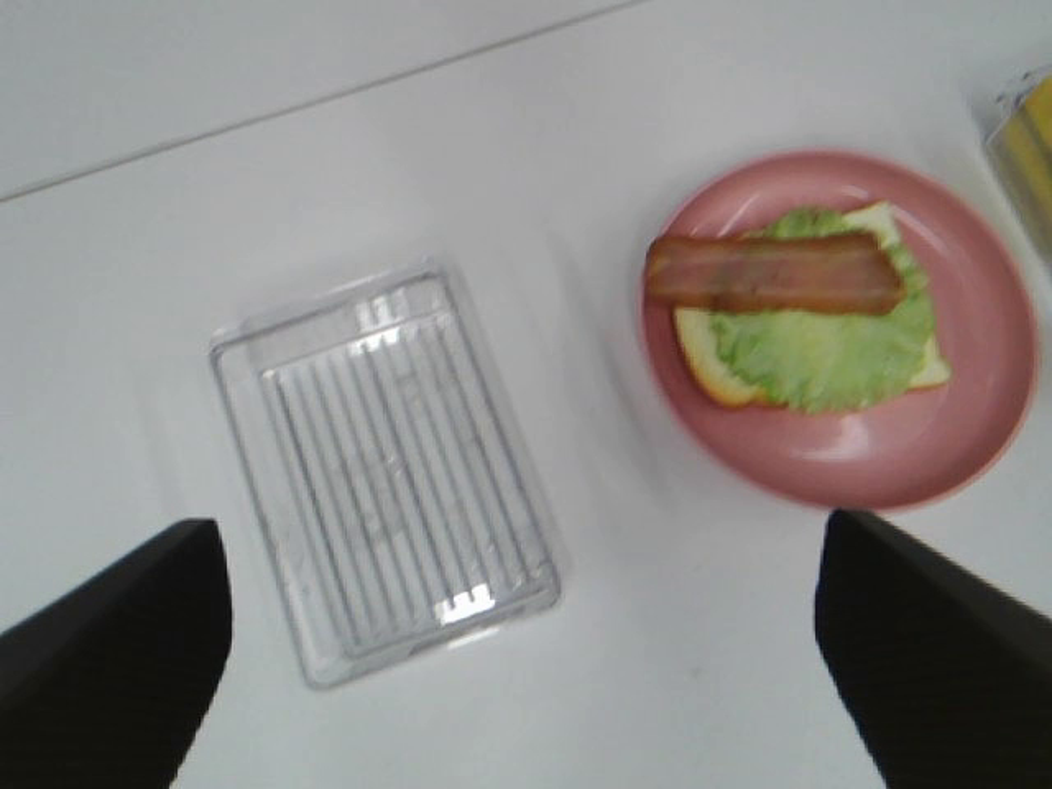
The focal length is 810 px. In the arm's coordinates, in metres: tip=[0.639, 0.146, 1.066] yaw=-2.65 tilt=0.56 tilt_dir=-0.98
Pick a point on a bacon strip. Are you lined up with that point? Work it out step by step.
Bacon strip: pixel (839, 275)
Spot straight below the gripper: (546, 533)
Gap right in the image ≈ 0.156 m
Gap up in the image ≈ 0.140 m
Image right, in the arm's axes = (cos(yaw), sin(yaw)) = (cos(-2.65), sin(-2.65)) = (-0.882, -0.472)
Image up, in the arm's axes = (-sin(yaw), cos(yaw)) = (0.472, -0.882)
Move = gap right × image right + gap up × image up = 0.156 × (-0.882, -0.472) + 0.140 × (0.472, -0.882) = (-0.072, -0.197) m
New position = tip + move = (0.639, 0.146) + (-0.072, -0.197) = (0.567, -0.051) m
Length of the move = √((-0.072)² + (-0.197)²) = 0.210 m
Lined up (within 0.02 m)? 0.210 ≥ 0.02, so no
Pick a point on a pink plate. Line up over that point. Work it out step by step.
Pink plate: pixel (899, 452)
Spot straight below the gripper: (546, 533)
Gap right in the image ≈ 0.190 m
Gap up in the image ≈ 0.047 m
Image right, in the arm's axes = (cos(yaw), sin(yaw)) = (cos(-2.65), sin(-2.65)) = (-0.882, -0.472)
Image up, in the arm's axes = (-sin(yaw), cos(yaw)) = (0.472, -0.882)
Move = gap right × image right + gap up × image up = 0.190 × (-0.882, -0.472) + 0.047 × (0.472, -0.882) = (-0.145, -0.131) m
New position = tip + move = (0.639, 0.146) + (-0.145, -0.131) = (0.494, 0.015) m
Length of the move = √((-0.145)² + (-0.131)²) = 0.195 m
Lined up before moving (within 0.02 m)? 0.195 ≥ 0.02, so no
